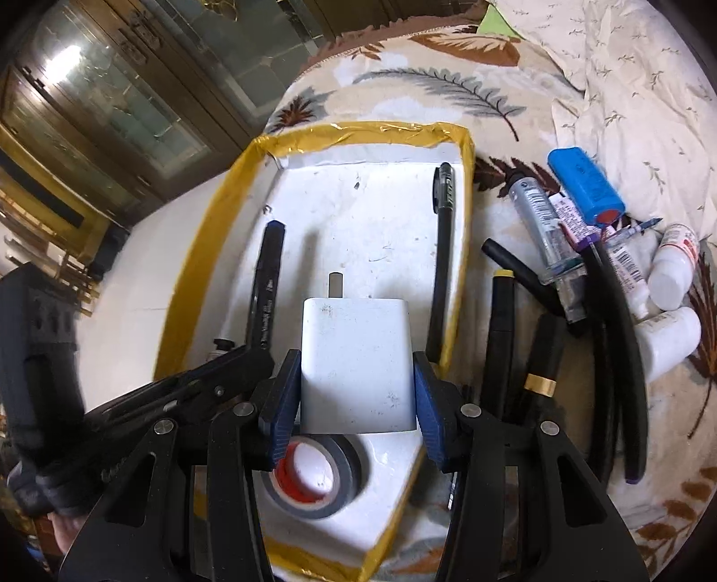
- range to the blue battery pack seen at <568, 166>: 13.2cm
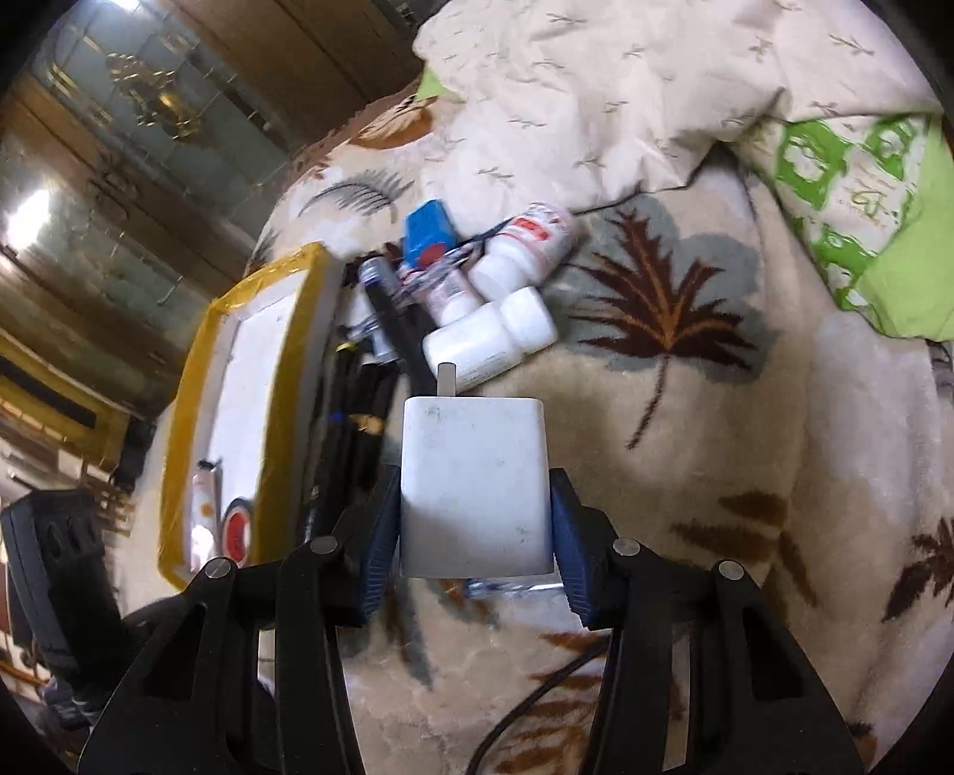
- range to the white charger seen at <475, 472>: 10.5cm
